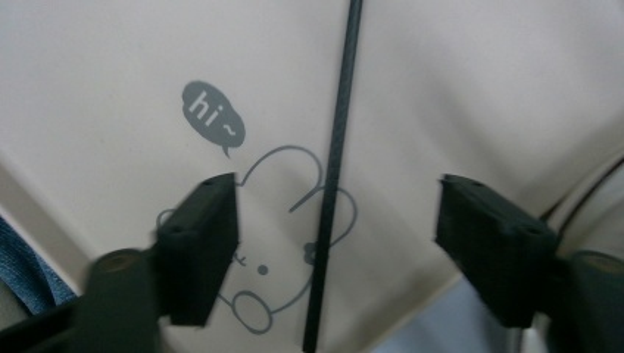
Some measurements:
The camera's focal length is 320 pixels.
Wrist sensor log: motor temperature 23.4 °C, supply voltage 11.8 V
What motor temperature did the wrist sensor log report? The motor temperature was 23.4 °C.
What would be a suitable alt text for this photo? A thin stick lies across a pale surface printed with a cartoon animal saying "hi~", between the gripper's fingers.
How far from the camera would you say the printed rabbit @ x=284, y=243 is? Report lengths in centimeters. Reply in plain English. Looking through the camera, the printed rabbit @ x=284, y=243 is about 13.7 cm away.
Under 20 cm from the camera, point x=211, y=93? Yes
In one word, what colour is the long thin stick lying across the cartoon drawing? Black
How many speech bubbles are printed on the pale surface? Just one
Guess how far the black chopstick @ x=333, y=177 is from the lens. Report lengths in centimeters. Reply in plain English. In this image, the depth of the black chopstick @ x=333, y=177 is roughly 13.5 cm.
